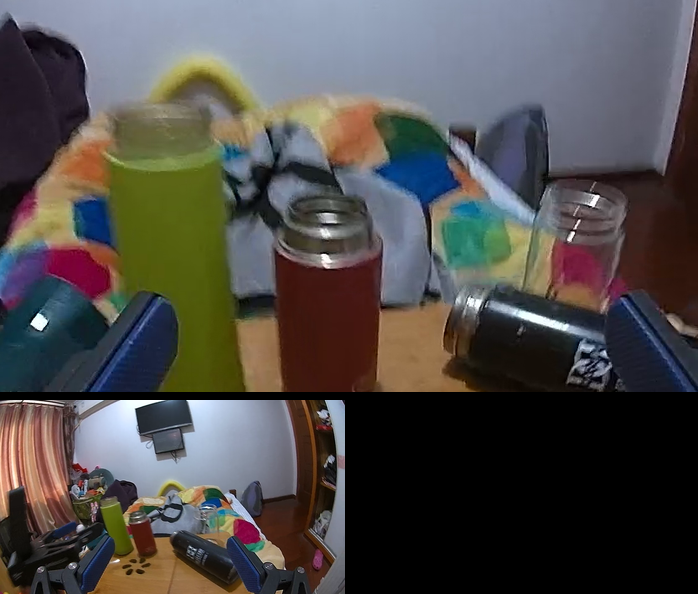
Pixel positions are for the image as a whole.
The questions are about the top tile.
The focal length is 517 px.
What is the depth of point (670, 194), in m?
2.33
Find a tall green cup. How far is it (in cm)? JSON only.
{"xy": [175, 254], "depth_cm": 22.6}
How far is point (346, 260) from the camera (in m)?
0.25
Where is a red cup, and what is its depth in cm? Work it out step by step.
Location: (327, 308)
Opposite edges: (276, 304), (379, 304)
Size in the image = 379 - 276 = 103 px
Physical size: about 5.6 cm
Distance = focal length * physical size / size in the image = 517 * 5.6 / 103 = 28.1 cm
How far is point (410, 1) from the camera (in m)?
1.81
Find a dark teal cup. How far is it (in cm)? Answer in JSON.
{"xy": [45, 346], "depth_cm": 22.2}
